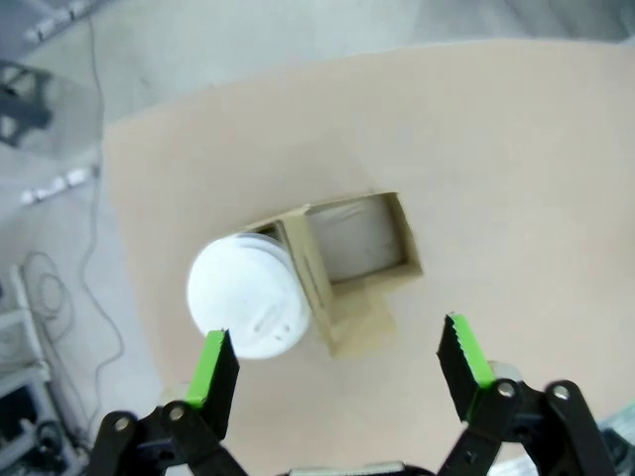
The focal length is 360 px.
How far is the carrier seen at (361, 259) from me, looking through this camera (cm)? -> I'd say 41.1 centimetres.
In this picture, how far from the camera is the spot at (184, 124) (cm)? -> It's roughly 41.3 centimetres from the lens.
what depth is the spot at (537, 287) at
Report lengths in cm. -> Maybe 40.3 centimetres.
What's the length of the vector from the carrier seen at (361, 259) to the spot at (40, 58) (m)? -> It comes to 2.060 metres.
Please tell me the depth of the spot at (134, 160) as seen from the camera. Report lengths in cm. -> Maybe 41.7 centimetres.
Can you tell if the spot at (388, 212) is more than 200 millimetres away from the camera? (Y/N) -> Y
